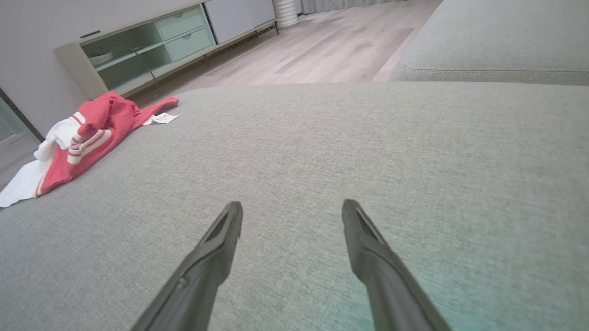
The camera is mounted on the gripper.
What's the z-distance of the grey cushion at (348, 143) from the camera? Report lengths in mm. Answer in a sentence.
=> The grey cushion at (348, 143) has a depth from the camera of 212 mm.
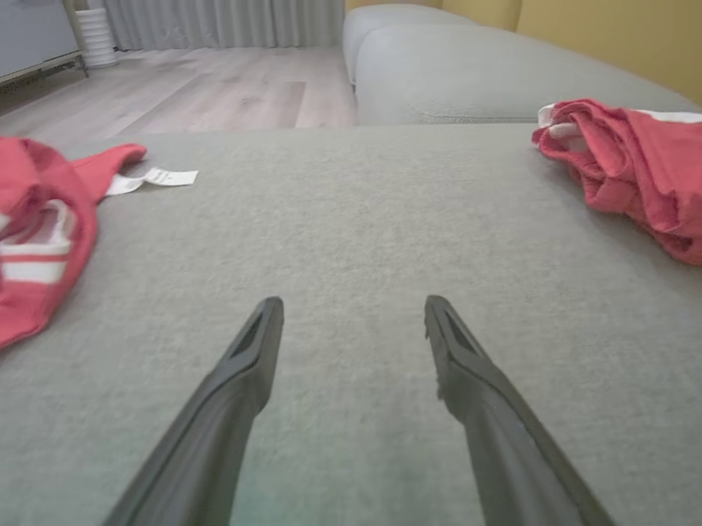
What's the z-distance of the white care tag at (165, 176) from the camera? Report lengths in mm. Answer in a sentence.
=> The white care tag at (165, 176) has a depth from the camera of 274 mm.
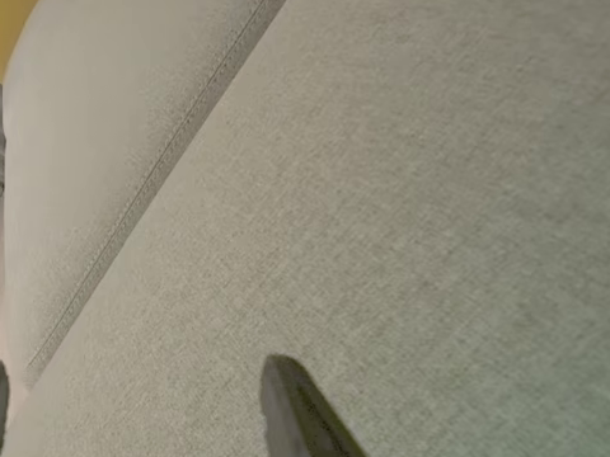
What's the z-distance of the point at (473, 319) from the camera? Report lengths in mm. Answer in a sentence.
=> The point at (473, 319) has a depth from the camera of 173 mm.
